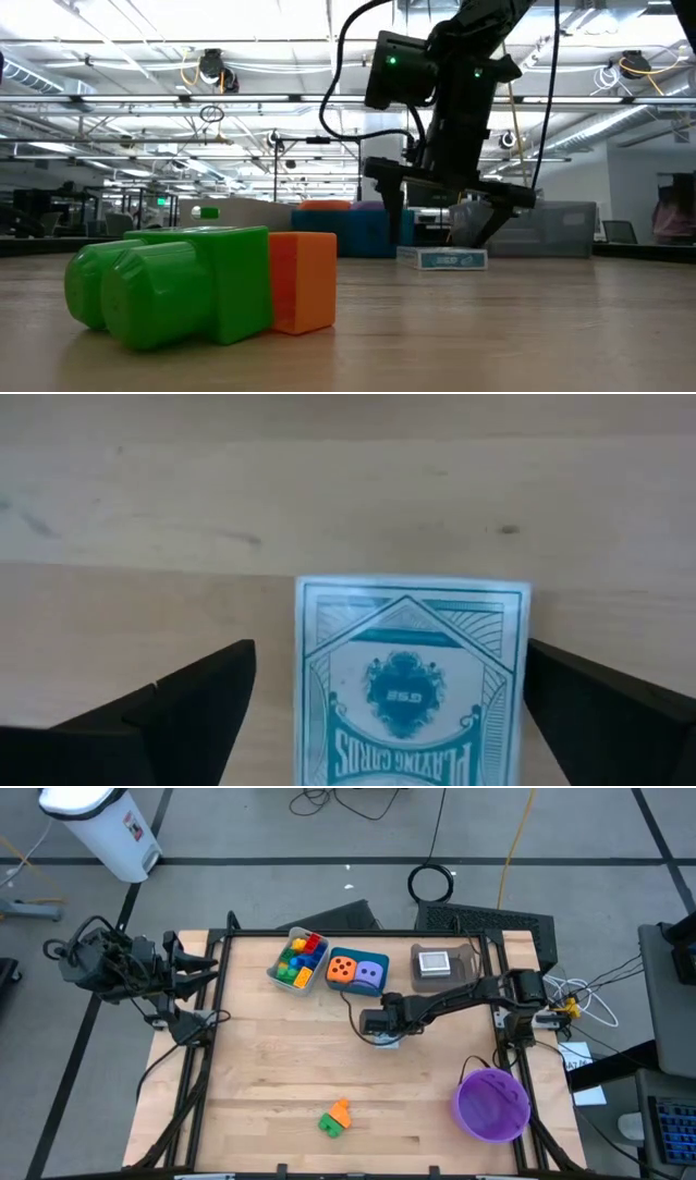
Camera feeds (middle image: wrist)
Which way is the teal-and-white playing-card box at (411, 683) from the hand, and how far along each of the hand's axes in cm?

0.6 right, then 0.0 down, then 1.6 back

